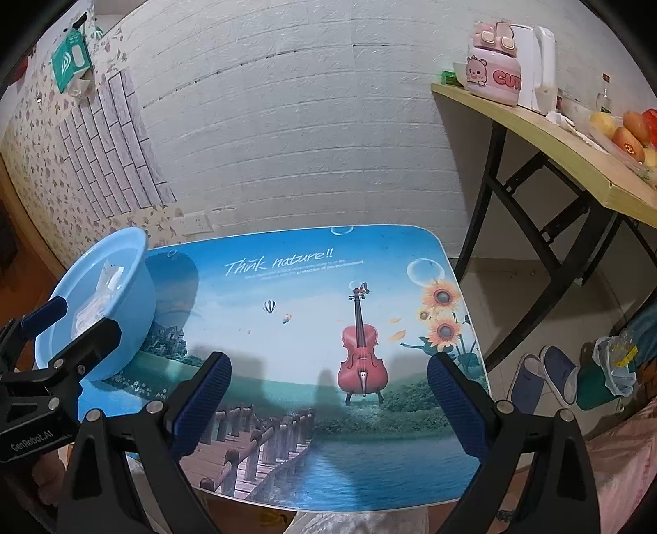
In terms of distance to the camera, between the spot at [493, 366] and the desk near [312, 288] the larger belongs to the spot at [493, 366].
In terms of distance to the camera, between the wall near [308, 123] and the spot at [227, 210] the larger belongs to the spot at [227, 210].
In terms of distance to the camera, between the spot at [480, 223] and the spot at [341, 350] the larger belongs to the spot at [480, 223].
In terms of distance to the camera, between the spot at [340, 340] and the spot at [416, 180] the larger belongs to the spot at [416, 180].
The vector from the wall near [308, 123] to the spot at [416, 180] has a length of 14.8 inches.
